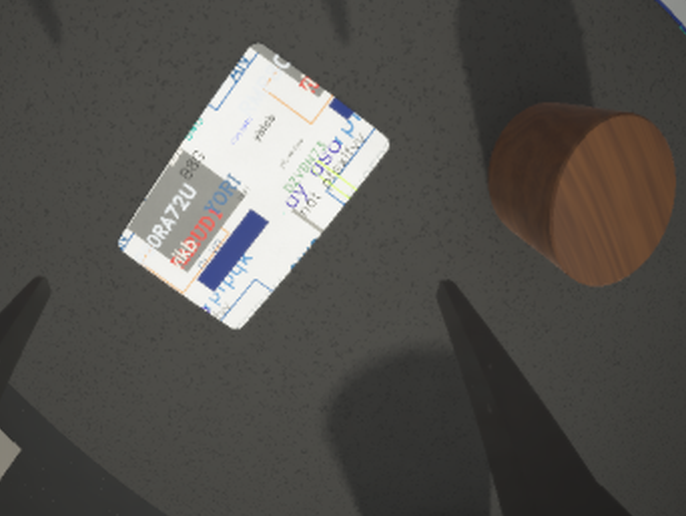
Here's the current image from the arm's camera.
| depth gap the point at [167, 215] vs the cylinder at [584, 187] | 3.5 cm |
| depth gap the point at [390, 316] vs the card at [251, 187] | 2.4 cm |
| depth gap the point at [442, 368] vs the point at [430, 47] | 4.7 cm |
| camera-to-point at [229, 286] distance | 15.1 cm |
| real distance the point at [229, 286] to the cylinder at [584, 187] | 11.6 cm |
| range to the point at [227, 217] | 14.1 cm |
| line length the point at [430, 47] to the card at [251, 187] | 7.3 cm |
